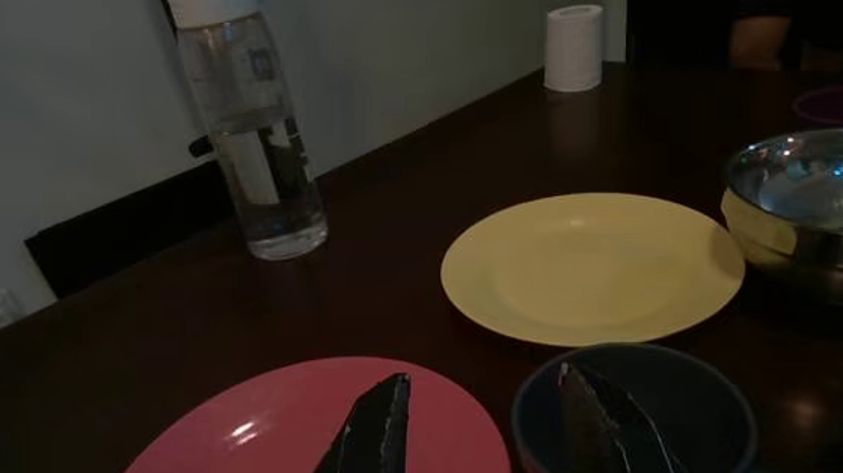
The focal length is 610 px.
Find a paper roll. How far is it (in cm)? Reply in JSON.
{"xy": [573, 29], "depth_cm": 76.5}
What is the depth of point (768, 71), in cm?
76.4
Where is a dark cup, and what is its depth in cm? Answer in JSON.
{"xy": [694, 405], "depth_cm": 26.4}
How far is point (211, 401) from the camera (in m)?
0.35
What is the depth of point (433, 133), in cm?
75.2
